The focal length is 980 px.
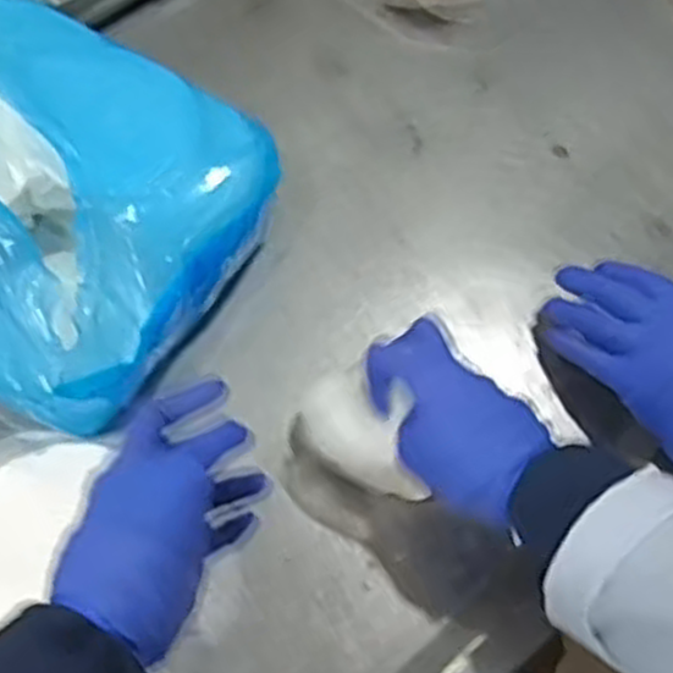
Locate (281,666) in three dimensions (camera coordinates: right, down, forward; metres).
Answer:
(-0.033, 0.200, 0.576)

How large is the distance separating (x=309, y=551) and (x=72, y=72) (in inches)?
13.99

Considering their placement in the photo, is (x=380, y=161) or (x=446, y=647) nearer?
(x=446, y=647)

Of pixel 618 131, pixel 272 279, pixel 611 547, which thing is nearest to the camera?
pixel 611 547

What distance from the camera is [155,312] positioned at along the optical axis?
1.994ft

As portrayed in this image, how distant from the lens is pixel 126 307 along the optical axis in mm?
597

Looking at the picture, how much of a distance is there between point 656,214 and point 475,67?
185 millimetres

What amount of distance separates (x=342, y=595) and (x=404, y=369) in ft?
0.48

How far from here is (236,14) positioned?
0.81m

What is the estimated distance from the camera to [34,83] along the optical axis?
0.65 m

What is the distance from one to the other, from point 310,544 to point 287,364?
0.442 feet

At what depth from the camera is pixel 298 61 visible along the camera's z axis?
0.80m

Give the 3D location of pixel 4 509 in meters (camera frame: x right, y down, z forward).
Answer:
(-0.205, 0.107, 0.590)

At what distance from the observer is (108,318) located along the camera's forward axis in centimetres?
58.8

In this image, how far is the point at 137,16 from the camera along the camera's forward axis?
79.0 cm

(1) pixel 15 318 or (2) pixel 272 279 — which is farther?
(2) pixel 272 279

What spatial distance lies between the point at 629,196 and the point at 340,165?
0.22 m

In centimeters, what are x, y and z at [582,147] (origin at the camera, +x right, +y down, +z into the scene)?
(19.2, -14.7, 78.4)

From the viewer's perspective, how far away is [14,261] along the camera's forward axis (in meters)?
0.58

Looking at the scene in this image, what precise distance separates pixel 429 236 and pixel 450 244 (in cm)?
1.7

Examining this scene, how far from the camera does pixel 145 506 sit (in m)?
0.42

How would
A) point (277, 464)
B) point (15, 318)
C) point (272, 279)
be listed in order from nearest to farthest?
point (15, 318)
point (277, 464)
point (272, 279)

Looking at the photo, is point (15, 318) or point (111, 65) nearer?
point (15, 318)
